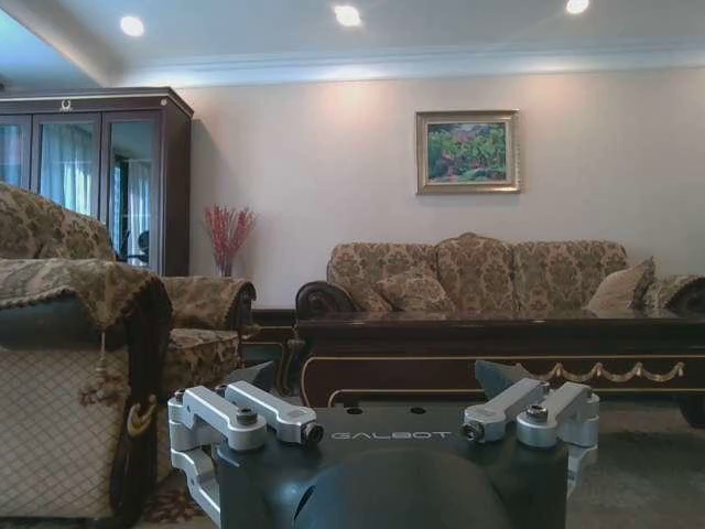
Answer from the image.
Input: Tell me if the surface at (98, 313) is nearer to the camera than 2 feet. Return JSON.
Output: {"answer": false}
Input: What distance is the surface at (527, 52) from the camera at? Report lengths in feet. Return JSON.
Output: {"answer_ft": 11.0}
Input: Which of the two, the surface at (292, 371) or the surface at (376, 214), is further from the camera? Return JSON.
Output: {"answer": "surface at (376, 214)"}
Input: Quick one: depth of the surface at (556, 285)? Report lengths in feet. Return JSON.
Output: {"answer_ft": 9.5}
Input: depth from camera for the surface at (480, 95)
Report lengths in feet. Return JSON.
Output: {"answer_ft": 11.0}
